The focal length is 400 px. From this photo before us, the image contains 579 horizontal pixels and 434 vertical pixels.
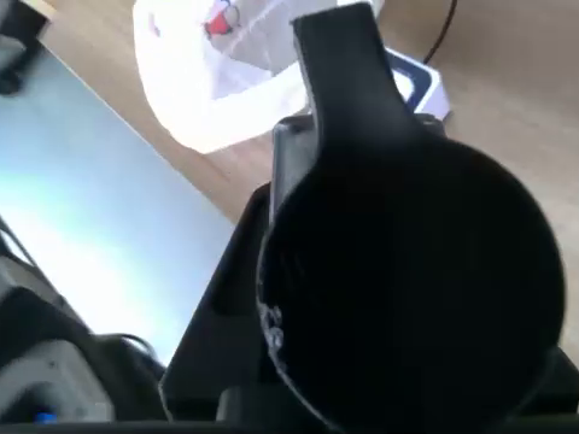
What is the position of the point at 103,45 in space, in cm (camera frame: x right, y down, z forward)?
(-27.9, -26.0, 59.6)

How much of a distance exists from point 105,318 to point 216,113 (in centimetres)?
135.5

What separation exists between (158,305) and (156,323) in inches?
2.47

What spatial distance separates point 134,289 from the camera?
1479 mm

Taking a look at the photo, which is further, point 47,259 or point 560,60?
point 47,259

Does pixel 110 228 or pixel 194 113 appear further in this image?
pixel 110 228

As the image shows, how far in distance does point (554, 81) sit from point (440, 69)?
102 millimetres

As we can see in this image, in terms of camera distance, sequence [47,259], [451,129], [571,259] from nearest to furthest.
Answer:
[571,259] → [451,129] → [47,259]

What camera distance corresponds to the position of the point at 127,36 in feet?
1.903

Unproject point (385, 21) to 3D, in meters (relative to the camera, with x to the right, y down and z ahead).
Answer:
(0.106, -0.217, 0.424)

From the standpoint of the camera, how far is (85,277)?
5.195 ft

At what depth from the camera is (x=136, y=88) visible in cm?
54.6

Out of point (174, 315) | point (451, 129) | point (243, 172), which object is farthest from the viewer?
point (174, 315)

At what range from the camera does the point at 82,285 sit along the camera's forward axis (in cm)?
157.8

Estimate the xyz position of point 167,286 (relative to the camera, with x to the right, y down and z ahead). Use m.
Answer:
(-0.436, 0.247, 1.426)

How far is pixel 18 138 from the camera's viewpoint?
196.5cm

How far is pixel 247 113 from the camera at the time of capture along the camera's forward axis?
0.390 m

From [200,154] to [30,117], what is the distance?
1.939 m

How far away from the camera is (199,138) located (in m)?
0.439

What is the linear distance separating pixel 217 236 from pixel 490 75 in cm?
112.6

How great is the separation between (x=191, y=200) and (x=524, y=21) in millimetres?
1253

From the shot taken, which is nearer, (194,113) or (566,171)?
(566,171)

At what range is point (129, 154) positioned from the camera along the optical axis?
64.98 inches
